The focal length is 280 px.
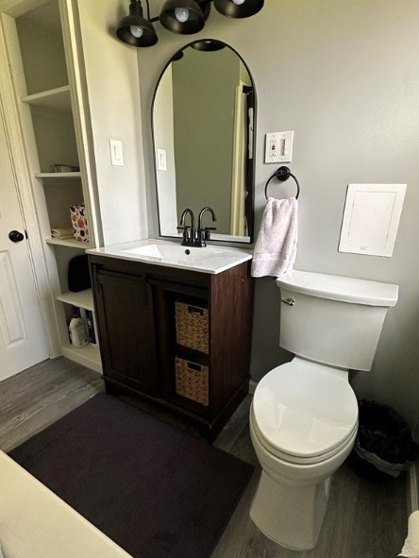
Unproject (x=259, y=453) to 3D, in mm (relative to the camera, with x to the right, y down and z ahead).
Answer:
(177, 608, 944)

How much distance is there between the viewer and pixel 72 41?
1.40 m

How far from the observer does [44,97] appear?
1631mm

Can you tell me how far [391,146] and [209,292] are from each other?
0.95 meters

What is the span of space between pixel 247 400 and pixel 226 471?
0.49m

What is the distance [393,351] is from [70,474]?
1593 mm

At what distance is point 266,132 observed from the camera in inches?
54.3

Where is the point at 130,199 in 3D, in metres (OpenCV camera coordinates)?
(-0.48, -0.48, 1.75)

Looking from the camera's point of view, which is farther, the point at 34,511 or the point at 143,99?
the point at 143,99

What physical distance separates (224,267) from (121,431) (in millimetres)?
1051

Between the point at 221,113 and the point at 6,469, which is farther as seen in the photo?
the point at 221,113

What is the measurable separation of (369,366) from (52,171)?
86.1 inches

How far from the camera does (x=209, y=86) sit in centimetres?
152

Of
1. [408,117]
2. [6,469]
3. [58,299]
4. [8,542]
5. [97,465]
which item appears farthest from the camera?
[58,299]

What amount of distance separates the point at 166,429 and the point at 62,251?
1446 millimetres

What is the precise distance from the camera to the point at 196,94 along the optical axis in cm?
157

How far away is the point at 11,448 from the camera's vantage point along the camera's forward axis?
1386 millimetres

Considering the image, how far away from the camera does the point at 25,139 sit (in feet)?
5.85

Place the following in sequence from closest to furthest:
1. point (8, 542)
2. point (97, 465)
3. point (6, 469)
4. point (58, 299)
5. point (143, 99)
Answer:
point (8, 542)
point (6, 469)
point (97, 465)
point (143, 99)
point (58, 299)

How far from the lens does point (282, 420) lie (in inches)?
37.7

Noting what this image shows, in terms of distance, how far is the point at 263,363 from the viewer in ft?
5.48

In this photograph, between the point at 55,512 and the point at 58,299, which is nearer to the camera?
the point at 55,512

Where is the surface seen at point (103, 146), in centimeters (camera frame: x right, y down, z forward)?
(-57, -71, 155)
